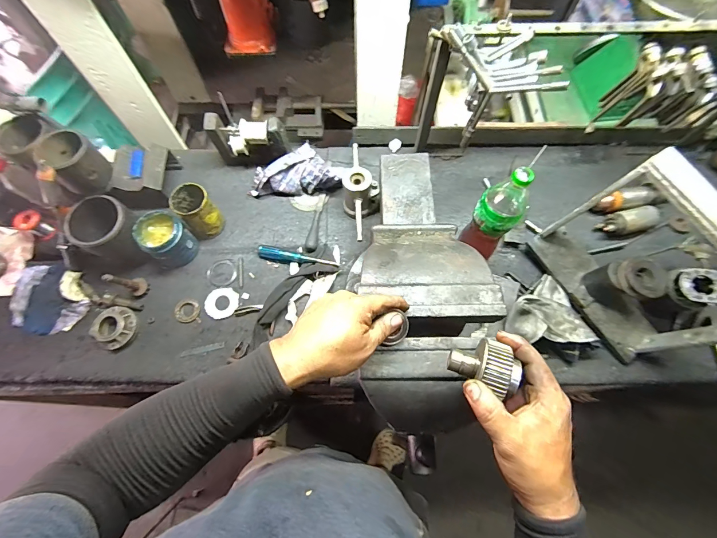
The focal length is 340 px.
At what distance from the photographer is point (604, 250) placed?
0.773 m

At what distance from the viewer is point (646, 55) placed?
0.602 metres

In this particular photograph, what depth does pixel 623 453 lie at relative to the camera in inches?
52.27

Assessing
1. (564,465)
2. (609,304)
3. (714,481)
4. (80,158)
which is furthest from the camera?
(714,481)

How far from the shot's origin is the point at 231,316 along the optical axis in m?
0.735

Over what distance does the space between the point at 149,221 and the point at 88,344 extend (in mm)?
279

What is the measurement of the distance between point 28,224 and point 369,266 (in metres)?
0.788

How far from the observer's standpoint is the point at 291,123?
106.8cm

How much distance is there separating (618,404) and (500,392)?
4.558ft

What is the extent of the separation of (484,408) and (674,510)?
1545mm

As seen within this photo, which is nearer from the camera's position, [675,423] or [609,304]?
[609,304]

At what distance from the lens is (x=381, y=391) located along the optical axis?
43.2 centimetres

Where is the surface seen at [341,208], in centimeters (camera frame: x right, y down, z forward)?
(-4.3, -14.7, 83.3)

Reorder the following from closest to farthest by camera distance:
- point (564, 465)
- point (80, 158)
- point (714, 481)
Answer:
1. point (564, 465)
2. point (80, 158)
3. point (714, 481)

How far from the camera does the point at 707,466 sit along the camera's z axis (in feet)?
3.873

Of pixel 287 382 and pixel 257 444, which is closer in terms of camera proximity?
pixel 287 382

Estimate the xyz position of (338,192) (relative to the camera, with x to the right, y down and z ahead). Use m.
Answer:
(-0.049, -0.191, 0.856)

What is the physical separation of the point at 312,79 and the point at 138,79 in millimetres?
1568

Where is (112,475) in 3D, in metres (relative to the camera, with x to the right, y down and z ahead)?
(-0.225, 0.190, 0.313)

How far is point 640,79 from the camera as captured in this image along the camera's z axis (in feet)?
2.047

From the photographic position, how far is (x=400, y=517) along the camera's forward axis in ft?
1.175

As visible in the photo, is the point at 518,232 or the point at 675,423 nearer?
the point at 518,232

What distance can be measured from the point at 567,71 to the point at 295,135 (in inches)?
33.32
